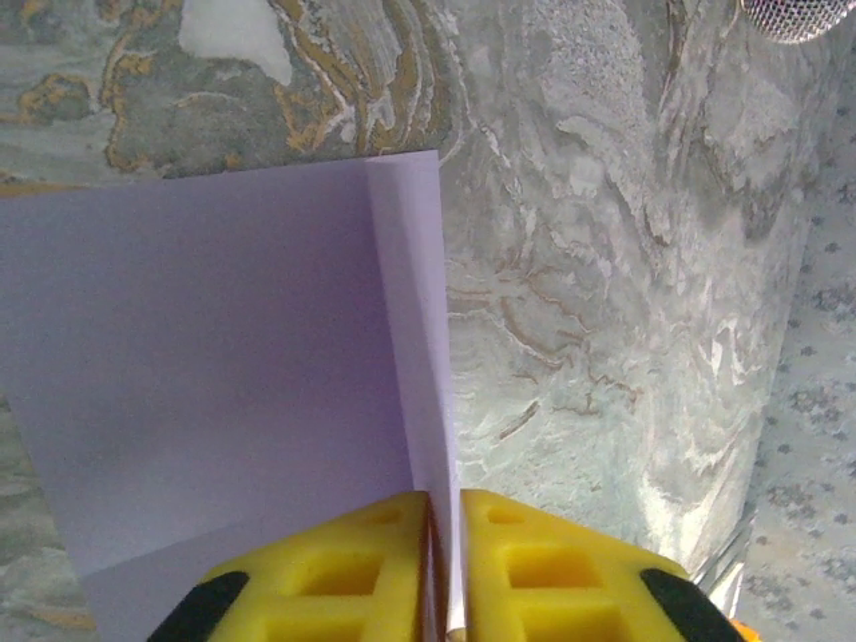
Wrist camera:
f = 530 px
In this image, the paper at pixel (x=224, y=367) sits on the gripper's left.
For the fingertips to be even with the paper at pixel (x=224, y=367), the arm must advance 0.02 m.
